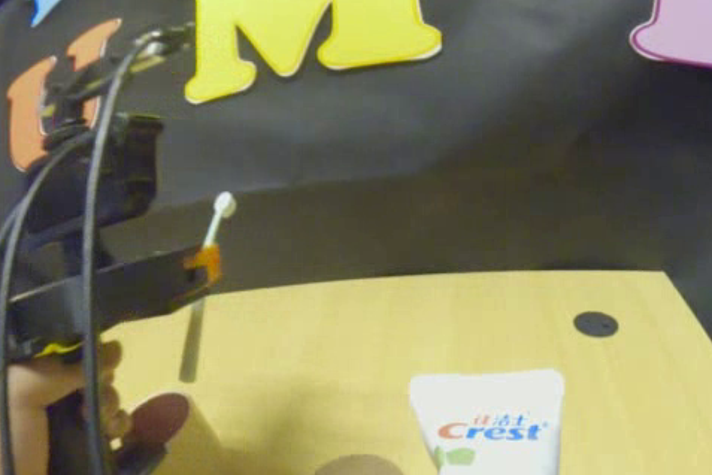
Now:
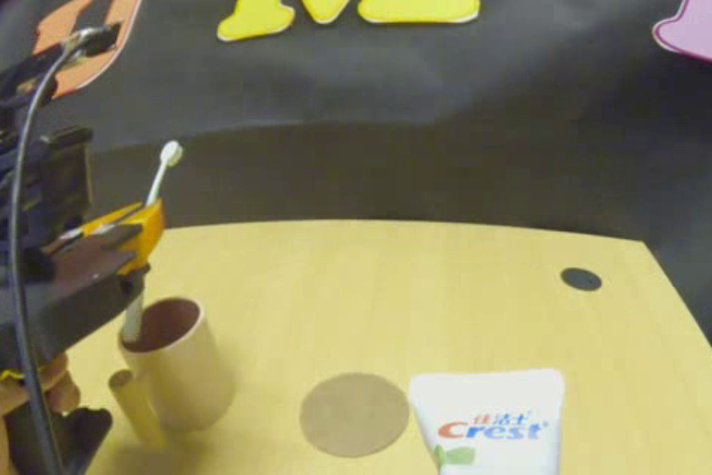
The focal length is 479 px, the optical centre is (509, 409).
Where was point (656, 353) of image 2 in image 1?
[679, 401]
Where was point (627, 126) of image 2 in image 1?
[624, 148]
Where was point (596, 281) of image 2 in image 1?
[612, 324]
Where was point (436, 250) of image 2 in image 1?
[443, 304]
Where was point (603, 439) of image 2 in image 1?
out of view
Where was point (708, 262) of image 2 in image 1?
out of view
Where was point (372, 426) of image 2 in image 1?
out of view
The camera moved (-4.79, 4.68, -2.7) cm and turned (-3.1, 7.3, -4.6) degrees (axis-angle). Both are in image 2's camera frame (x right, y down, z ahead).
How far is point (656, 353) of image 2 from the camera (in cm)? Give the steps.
In image 1: (679, 401)
Lens distortion: too large to triangulate
Depth ≈ 50.5 cm
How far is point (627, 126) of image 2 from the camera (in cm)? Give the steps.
In image 1: (624, 148)
Lens distortion: too large to triangulate
Depth ≈ 50.7 cm
